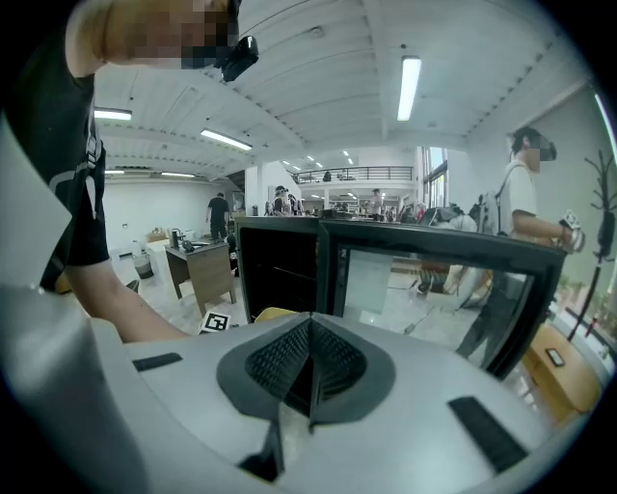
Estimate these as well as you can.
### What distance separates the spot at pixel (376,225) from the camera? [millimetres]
169

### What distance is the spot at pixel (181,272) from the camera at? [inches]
56.7

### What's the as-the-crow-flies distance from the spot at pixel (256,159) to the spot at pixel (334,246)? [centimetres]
442.4

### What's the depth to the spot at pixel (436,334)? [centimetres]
16.6

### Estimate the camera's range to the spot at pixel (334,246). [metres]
0.221

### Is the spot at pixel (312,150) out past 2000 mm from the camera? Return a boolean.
True

